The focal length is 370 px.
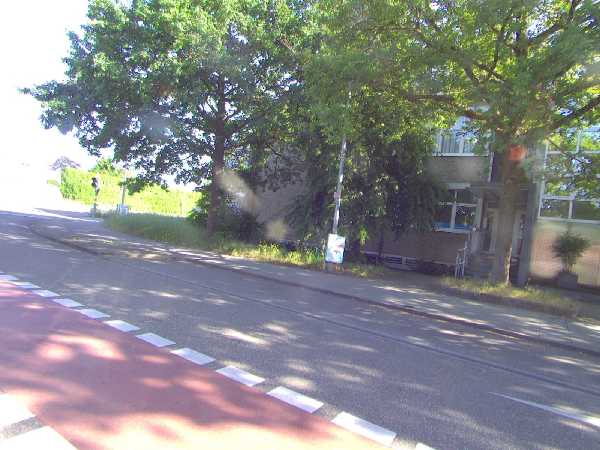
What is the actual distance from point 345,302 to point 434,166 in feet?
33.2

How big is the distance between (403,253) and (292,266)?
9.17 m

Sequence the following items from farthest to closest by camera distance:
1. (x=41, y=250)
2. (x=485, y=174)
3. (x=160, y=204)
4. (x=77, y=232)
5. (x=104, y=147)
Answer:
(x=160, y=204), (x=104, y=147), (x=77, y=232), (x=485, y=174), (x=41, y=250)

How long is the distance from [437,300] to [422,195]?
6.29 meters

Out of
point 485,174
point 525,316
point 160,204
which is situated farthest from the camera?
point 160,204

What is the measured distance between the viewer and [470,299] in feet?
31.6

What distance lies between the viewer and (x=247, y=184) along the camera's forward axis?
921 inches

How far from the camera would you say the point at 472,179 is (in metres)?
18.1

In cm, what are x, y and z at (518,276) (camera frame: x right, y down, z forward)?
(870, 199, 1423)

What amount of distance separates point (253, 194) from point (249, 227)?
7.76 metres

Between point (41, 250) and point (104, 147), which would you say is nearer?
point (41, 250)

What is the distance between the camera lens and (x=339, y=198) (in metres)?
12.1

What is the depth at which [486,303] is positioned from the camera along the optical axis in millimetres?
9262

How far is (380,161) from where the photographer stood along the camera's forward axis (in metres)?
14.2

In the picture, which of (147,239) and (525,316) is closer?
(525,316)

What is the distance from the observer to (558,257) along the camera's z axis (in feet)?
46.0

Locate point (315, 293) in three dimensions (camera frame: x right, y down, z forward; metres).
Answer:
(0.39, 1.62, 9.10)

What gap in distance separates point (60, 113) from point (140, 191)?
5.98 m

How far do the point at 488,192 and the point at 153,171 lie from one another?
15.7 m

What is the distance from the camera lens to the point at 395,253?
790 inches

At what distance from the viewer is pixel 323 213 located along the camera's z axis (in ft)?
47.0

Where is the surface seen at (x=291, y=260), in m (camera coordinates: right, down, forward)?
(-0.27, 1.22, 13.29)
